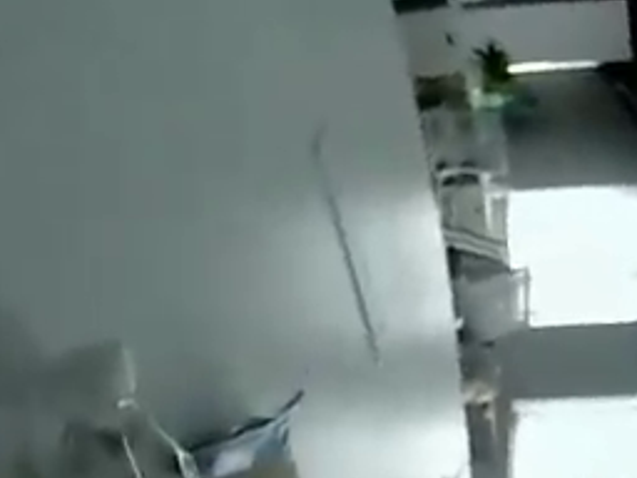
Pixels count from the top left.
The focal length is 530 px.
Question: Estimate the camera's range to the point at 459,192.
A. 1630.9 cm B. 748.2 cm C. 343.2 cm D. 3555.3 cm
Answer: C

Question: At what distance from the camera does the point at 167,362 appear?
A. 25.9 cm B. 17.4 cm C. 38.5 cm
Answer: A

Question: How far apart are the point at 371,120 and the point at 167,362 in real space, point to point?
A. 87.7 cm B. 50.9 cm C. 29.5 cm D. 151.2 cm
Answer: B

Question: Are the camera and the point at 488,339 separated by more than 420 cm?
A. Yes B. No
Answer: B

